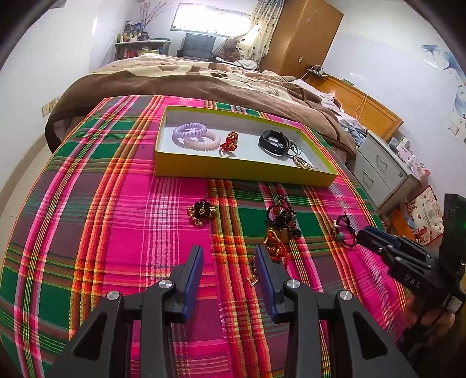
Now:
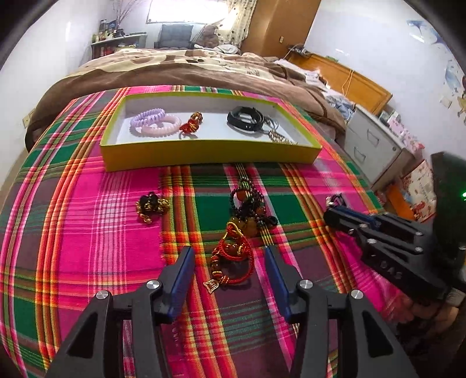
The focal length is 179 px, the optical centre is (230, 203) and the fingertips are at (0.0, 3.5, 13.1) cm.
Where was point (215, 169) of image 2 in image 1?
[252, 186]
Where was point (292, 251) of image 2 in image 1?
[312, 259]
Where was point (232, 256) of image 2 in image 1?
[272, 257]
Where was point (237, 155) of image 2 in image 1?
[268, 176]
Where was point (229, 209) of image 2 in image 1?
[265, 221]
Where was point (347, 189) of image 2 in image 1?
[356, 212]
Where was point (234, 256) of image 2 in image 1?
[273, 256]
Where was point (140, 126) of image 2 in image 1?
[184, 138]
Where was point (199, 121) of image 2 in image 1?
[235, 140]
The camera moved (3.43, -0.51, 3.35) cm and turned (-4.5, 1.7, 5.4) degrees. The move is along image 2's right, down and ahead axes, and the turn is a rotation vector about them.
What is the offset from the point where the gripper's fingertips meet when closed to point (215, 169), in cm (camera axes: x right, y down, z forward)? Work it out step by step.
Match in image 1: (252, 186)
Lens distortion: small
Corrected for the turn = (252, 186) rotated by (4.5, -1.7, -5.4) degrees = (244, 170)
Parallax in x = 244 - 215 = 29 px
Pixels from centre = 244 - 230 = 14 px
Depth = (focal length * move right - pixels from centre * move ahead) / parallax = (179 * 3.43 - 14 * 3.35) / 29 = (613.97 - 46.9) / 29 = 567.07 / 29 = 19.6 cm
Right of the camera = (x - centre x) * depth / focal length = (215 - 230) * 19.6 / 179 = -1.6 cm
Down from the camera = (y - centre y) * depth / focal length = (169 - 203) * 19.6 / 179 = -3.7 cm
Offset = (right, down, depth) - fingertips = (-1.6, -3.7, 19.6) - (0.0, 3.5, 13.1) = (-1.6, -7.2, 6.5) cm
Would closing now pinch that exact spot? no
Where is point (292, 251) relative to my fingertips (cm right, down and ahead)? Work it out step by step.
Match in image 1: (312, 259)
Lens distortion: too large to triangulate
Estimated depth ~ 15.1 cm
Right of the camera ~ 5.6 cm
Down from the camera ~ 4.4 cm
Offset = (right, down, depth) - fingertips = (5.6, 4.4, 15.1) - (0.0, 3.5, 13.1) = (5.6, 0.9, 2.0) cm
Would closing now pinch that exact spot? no
